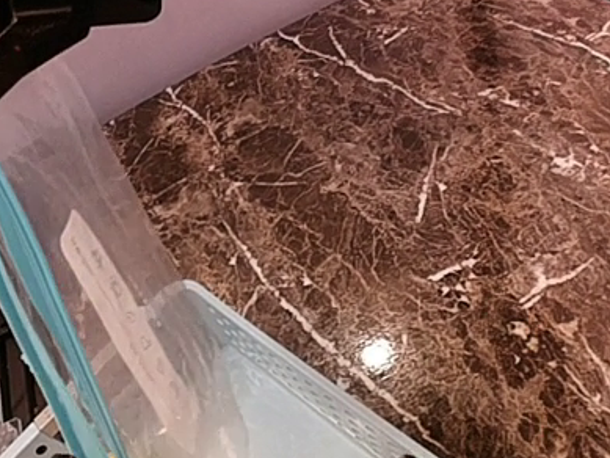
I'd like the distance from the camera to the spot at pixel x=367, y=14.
Approximately 637 millimeters.
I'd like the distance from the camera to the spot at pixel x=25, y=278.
Approximately 91 millimeters.
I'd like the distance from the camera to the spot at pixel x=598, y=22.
Approximately 522 millimeters.
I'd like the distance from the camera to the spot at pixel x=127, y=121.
Approximately 633 millimeters.
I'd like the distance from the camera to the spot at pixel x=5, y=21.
Approximately 124 millimeters.
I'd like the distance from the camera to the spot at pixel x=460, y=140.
Approximately 473 millimeters.
